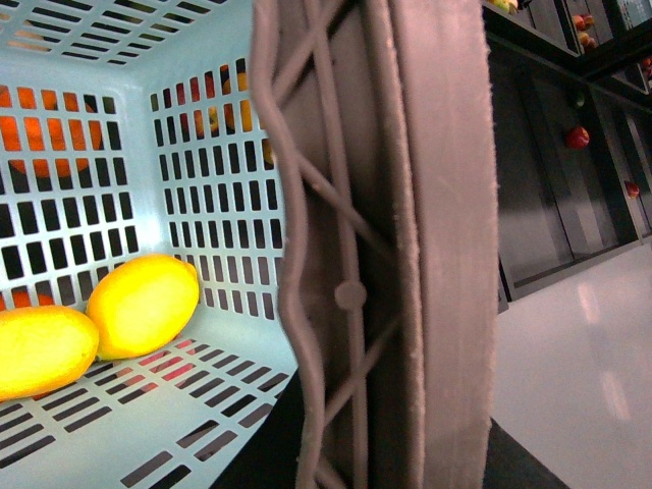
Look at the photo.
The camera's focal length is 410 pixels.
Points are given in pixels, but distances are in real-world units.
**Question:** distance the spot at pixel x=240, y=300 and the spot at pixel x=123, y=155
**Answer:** 143 millimeters

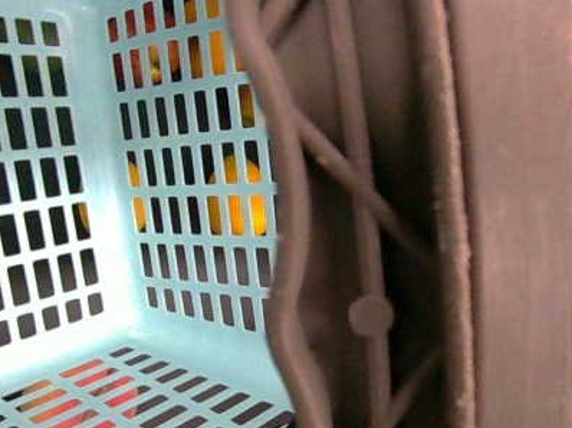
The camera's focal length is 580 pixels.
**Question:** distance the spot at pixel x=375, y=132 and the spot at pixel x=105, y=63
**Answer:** 288 millimeters

